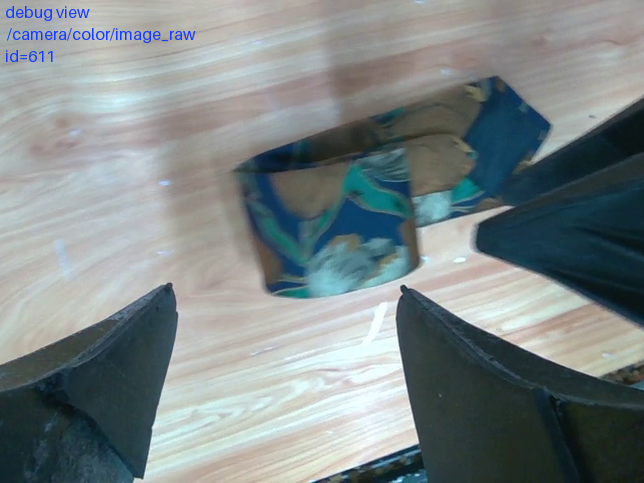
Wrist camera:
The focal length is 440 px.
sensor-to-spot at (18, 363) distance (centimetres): 7.9
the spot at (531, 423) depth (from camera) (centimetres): 7.0
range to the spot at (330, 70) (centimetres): 24.2
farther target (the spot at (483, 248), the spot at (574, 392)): spot at (483, 248)
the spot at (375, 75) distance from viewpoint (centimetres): 24.9
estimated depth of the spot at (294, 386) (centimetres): 29.1
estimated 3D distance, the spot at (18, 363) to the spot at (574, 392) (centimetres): 9.8
